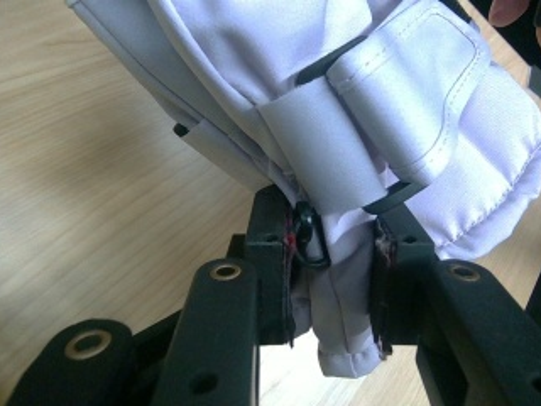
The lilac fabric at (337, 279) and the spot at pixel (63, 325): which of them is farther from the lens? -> The spot at pixel (63, 325) lies farther out.
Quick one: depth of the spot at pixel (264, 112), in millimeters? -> The spot at pixel (264, 112) sits about 76 mm away.
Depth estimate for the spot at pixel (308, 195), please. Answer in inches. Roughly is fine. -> About 3 in from the camera.
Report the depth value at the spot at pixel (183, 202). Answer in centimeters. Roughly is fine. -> Around 21 cm.
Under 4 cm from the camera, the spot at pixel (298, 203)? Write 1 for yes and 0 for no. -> 0
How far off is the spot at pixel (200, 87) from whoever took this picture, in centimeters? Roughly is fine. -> Looks like 9 cm.
